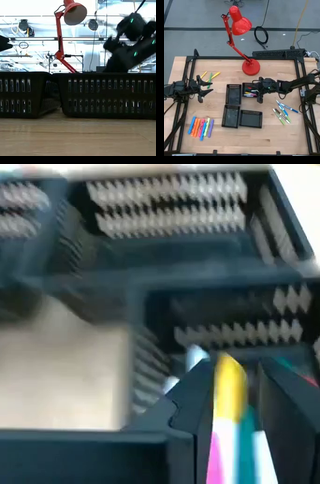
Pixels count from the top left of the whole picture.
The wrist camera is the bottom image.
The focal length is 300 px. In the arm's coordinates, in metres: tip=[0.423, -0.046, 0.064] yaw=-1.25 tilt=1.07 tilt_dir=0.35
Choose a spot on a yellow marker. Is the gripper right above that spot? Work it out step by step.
Yellow marker: at (228, 376)
Going straight down, the gripper lands at: (229, 421)
Offset right in the picture ≈ 0.001 m
Offset up in the picture ≈ 0.024 m
Picture right, in the arm's axes = (cos(yaw), sin(yaw)) = (cos(-1.25), sin(-1.25)) = (0.315, -0.949)
Picture up, in the arm's axes = (-sin(yaw), cos(yaw)) = (0.949, 0.315)
Move = offset right × picture right + offset up × picture up = 0.001 × (0.315, -0.949) + 0.024 × (0.949, 0.315) = (0.023, 0.007) m
Goal = tip + move = (0.423, -0.046) + (0.023, 0.007) = (0.446, -0.039) m
Length of the move = √(0.023² + 0.007²) = 0.024 m
Lined up (within 0.02 m)? 0.024 ≥ 0.02, so no
